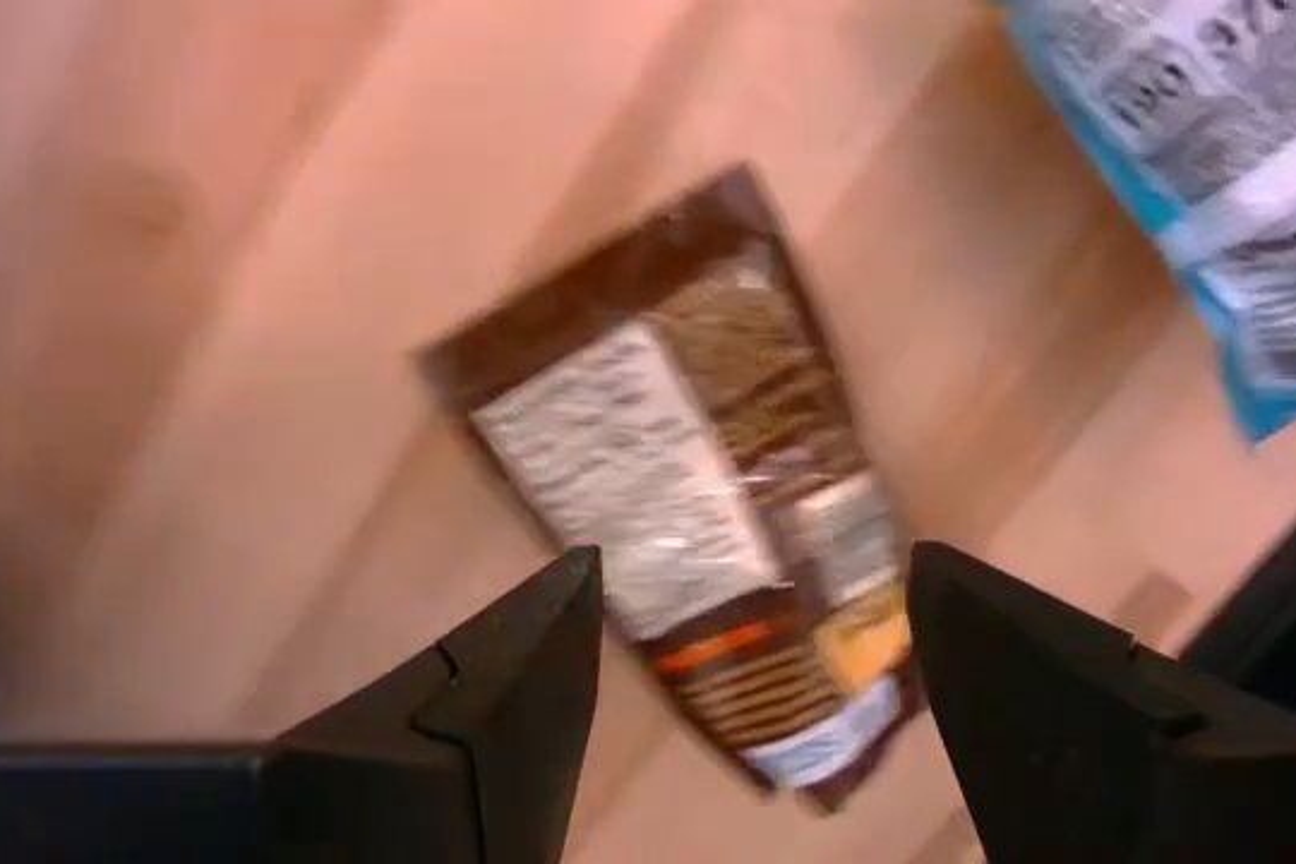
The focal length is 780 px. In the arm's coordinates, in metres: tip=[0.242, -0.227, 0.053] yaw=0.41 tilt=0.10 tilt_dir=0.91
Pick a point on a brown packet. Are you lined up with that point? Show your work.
Brown packet: at (639, 385)
Where the gripper would land: (713, 457)
Gap right in the picture ≈ -0.015 m
Gap up in the picture ≈ 0.014 m
Picture right, in the arm's axes = (cos(yaw), sin(yaw)) = (cos(0.41), sin(0.41)) = (0.917, 0.399)
Picture up, in the arm's axes = (-sin(yaw), cos(yaw)) = (-0.399, 0.917)
Move = gap right × picture right + gap up × picture up = -0.015 × (0.917, 0.399) + 0.014 × (-0.399, 0.917) = (-0.019, 0.007) m
Goal = tip + move = (0.242, -0.227) + (-0.019, 0.007) = (0.223, -0.220) m
Distance to move = √((-0.019)² + 0.007²) = 0.02025 m
Lined up (within 0.02 m)? 0.02025 ≥ 0.02, so no
